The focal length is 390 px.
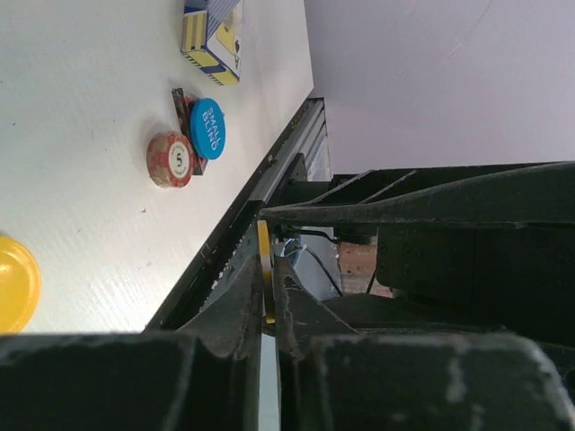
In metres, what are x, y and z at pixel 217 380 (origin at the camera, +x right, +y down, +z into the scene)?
(-0.008, 0.018, 0.042)

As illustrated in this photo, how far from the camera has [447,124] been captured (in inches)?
28.94

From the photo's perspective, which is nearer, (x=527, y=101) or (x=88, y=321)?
(x=88, y=321)

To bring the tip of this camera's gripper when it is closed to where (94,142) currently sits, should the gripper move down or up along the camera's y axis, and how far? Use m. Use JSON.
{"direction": "up", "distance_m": 0.061}

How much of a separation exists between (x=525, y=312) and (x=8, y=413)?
6.82 inches

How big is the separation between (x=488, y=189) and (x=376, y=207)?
0.040 m

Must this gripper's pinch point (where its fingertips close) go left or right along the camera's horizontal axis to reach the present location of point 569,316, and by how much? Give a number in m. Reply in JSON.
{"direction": "right", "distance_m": 0.112}

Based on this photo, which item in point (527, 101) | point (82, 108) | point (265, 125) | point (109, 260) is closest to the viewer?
point (82, 108)

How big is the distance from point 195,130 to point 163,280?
0.117 meters

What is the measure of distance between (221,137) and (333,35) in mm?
466

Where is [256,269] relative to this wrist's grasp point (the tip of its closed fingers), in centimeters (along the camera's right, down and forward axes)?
(-0.3, -0.1, -2.6)

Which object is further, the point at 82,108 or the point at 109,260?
the point at 109,260

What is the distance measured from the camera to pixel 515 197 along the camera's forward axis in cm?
13.9

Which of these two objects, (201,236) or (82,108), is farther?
(201,236)

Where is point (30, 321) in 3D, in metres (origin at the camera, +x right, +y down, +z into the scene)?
(-0.125, 0.052, 0.181)

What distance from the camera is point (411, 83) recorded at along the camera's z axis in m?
0.710

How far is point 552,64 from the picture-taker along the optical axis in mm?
638

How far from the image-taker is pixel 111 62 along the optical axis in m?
0.229

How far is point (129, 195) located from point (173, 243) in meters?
0.062

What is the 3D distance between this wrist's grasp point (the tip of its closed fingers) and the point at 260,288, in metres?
0.043

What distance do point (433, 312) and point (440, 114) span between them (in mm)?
652

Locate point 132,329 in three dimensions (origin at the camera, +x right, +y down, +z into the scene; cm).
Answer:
(-10.3, 7.6, 25.2)

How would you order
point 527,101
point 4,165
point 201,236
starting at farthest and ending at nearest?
point 527,101 → point 201,236 → point 4,165

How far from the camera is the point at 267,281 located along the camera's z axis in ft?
0.372

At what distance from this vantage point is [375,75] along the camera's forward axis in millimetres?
719

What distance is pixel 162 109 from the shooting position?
27.8 centimetres

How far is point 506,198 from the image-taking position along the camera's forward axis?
140 millimetres
